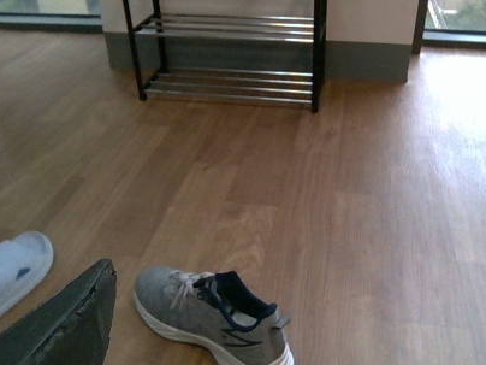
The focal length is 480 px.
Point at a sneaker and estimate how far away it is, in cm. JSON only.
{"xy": [213, 324], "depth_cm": 60.5}
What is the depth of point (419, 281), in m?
0.784
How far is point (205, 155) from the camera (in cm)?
112.1
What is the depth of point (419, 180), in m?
1.040
